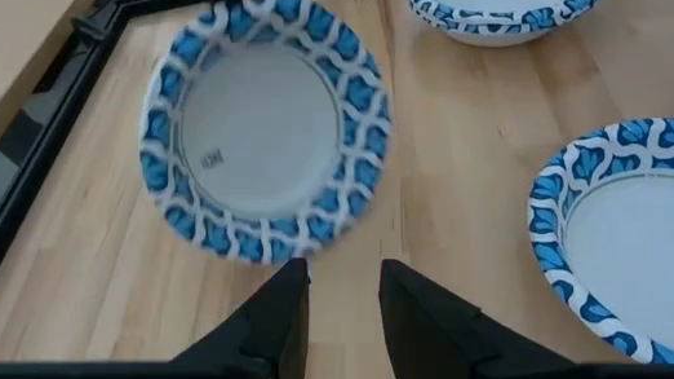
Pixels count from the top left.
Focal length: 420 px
Query: How far is it from the lifted bowl at 265,123 over to the spot at pixel 469,374? Tell me briefly.
Result: I'd say 0.243 m.
Query: Compute the norm of the vector from the spot at pixel 635,18 to the spot at pixel 522,113. Tell me briefly.
Result: They're about 0.170 m apart.
Query: Tell me the distance from the camera to the spot at pixel 234,27. Tell me briefly.
Result: The spot at pixel 234,27 sits about 0.256 m away.
Query: Find the distance between the lifted bowl at 265,123 and the camera. Tell me briefly.
Result: 0.283 m.
